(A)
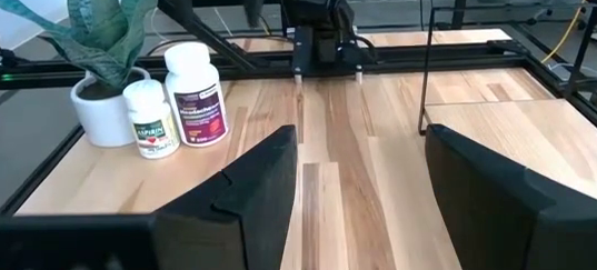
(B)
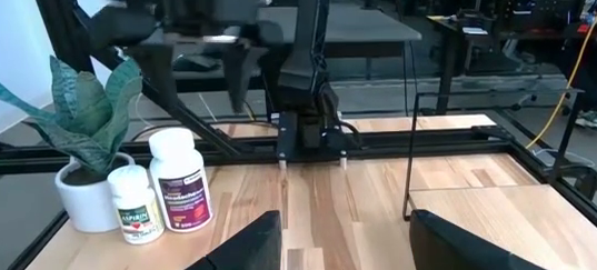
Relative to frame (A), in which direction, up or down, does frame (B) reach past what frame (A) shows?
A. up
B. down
A
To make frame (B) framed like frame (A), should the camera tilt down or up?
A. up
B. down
B
